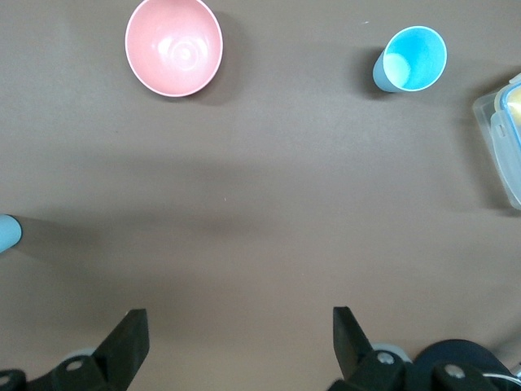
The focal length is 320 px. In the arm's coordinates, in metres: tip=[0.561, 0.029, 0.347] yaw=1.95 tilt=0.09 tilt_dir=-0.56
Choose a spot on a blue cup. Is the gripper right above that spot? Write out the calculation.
Blue cup: at (411, 63)
Where the gripper would land: (269, 197)
Error right in the image ~ 0.205 m
Error up in the image ~ 0.197 m
Image right, in the arm's axes = (cos(yaw), sin(yaw)) = (cos(1.95), sin(1.95)) = (-0.370, 0.929)
Image up, in the arm's axes = (-sin(yaw), cos(yaw)) = (-0.929, -0.370)
Move = error right * image right + error up * image up = 0.205 * (-0.370, 0.929) + 0.197 * (-0.929, -0.370) = (-0.259, 0.118) m
Goal = tip + move = (0.561, 0.029) + (-0.259, 0.118) = (0.302, 0.147) m
Length of the move = sqrt((-0.259)**2 + 0.118**2) = 0.285 m
Lined up (within 0.02 m)? 0.285 >= 0.02, so no
